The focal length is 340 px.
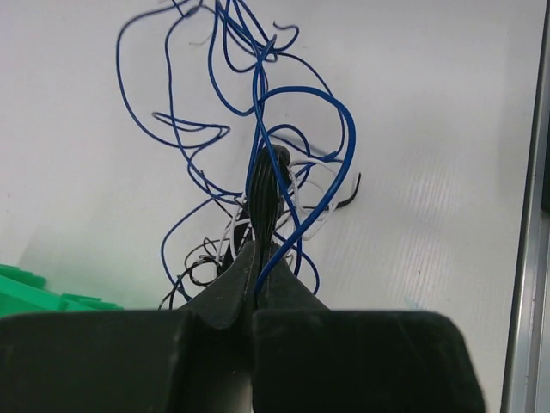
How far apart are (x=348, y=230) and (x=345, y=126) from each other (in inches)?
4.32

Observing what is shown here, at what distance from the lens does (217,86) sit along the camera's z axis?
1.230 ft

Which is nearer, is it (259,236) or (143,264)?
(259,236)

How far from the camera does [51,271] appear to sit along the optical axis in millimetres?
327

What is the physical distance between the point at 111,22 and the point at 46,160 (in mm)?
195

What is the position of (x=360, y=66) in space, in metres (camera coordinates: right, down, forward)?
(0.091, -0.158, 0.365)

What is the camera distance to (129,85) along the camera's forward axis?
1.270 feet

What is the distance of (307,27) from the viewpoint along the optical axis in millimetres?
388

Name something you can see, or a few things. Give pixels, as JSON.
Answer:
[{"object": "blue wire", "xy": [336, 129]}, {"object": "green bin", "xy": [33, 288]}]

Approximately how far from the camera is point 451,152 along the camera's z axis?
32.5 centimetres

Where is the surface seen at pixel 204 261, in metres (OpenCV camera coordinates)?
(-0.067, 0.047, 0.312)

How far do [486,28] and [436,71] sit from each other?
8.0 centimetres

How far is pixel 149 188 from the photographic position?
1.129 ft

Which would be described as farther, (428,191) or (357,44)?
(357,44)

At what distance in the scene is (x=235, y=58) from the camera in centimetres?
38.4

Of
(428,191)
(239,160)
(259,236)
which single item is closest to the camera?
(259,236)

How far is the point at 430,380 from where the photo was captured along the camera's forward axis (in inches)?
1.15

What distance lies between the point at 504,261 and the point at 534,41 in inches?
9.61
